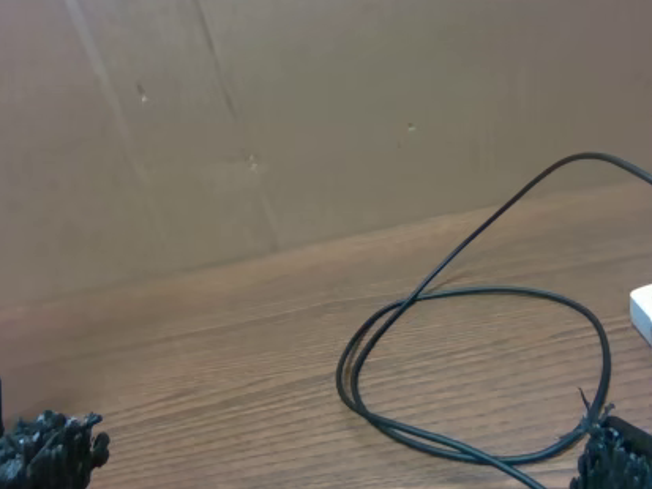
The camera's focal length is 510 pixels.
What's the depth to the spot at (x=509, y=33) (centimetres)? About 53.7 cm.
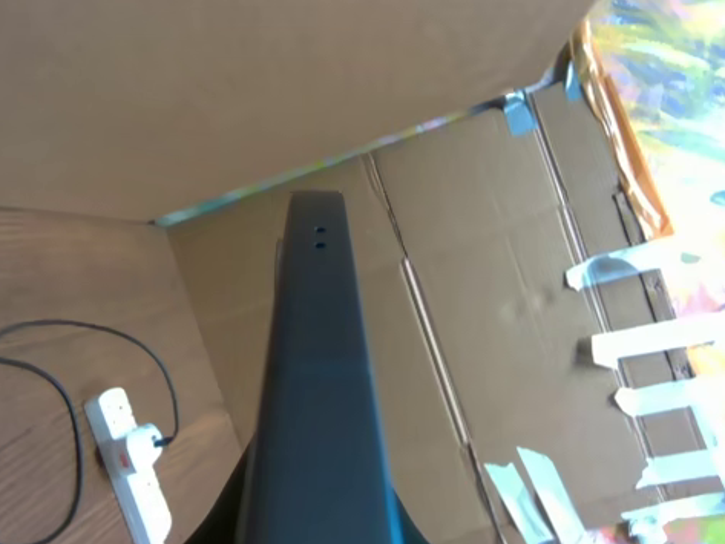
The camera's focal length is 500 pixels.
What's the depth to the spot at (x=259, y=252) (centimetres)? About 97.9 cm.
